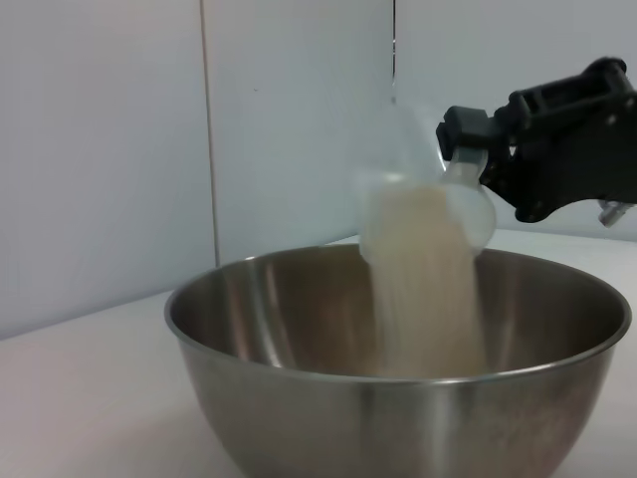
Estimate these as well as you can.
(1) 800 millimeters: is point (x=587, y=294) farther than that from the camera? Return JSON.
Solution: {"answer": false}
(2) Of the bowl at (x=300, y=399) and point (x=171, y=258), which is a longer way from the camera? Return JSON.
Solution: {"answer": "point (x=171, y=258)"}
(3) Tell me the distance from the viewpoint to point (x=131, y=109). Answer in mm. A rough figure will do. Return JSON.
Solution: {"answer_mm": 588}
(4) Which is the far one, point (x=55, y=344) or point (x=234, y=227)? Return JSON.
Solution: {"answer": "point (x=234, y=227)"}
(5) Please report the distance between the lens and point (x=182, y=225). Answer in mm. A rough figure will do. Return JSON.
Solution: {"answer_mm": 654}
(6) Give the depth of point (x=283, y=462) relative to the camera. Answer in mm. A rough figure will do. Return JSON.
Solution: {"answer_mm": 230}
